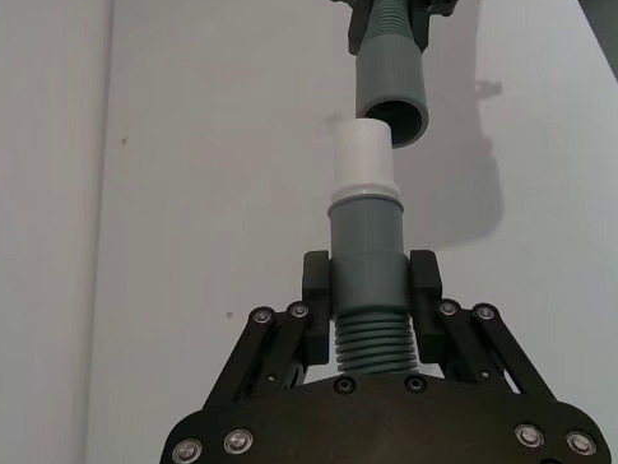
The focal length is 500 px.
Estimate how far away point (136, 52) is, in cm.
52.0
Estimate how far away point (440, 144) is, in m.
0.344
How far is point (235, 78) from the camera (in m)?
0.446
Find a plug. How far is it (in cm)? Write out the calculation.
Location: (365, 157)
Edges: (330, 250), (402, 243)
Span in the image = √((402 - 330)² + (250 - 243)²) = 72 px
Actual span ≈ 2.5 cm
Depth = focal length × actual span / span in the image = 500 × 2.5 / 72 = 17.4 cm
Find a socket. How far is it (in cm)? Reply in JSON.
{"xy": [394, 96], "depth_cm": 18.9}
